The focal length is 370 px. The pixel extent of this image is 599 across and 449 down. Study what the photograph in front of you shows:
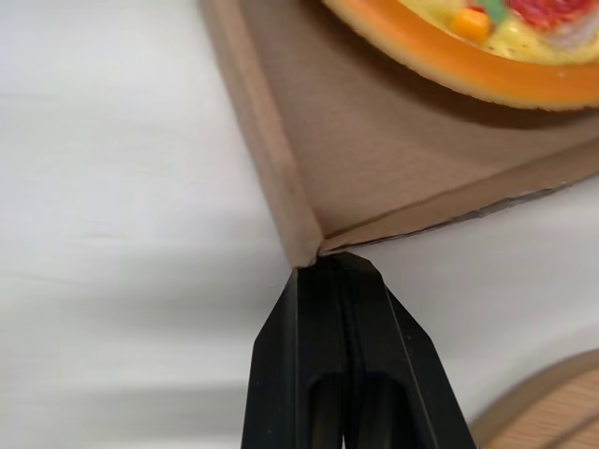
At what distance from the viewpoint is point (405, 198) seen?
0.119m

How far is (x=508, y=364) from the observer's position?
12.5 centimetres

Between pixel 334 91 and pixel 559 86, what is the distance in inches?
2.71

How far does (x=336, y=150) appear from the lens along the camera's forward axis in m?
0.116

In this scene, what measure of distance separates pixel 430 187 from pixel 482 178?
0.020 m

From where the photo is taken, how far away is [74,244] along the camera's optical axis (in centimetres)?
10.9

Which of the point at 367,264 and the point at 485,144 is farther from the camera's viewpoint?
the point at 485,144

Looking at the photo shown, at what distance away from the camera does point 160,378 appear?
0.109 meters

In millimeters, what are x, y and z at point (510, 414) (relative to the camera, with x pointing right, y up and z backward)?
(68, -62, -116)

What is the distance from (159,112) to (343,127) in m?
0.059

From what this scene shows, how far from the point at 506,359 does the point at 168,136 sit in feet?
0.446

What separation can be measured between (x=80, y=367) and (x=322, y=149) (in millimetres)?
99

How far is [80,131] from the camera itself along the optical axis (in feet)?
0.364

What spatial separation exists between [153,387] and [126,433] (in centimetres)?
1.5

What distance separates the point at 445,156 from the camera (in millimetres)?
123

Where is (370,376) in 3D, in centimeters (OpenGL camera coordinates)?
(1.1, -2.4, -5.8)

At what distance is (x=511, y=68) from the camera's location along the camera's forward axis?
108mm

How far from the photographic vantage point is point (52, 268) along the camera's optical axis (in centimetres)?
10.8

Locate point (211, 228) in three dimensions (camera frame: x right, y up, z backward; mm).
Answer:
(-28, -1, -114)

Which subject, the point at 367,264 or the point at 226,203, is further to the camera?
the point at 226,203

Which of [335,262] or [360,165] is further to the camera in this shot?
[360,165]
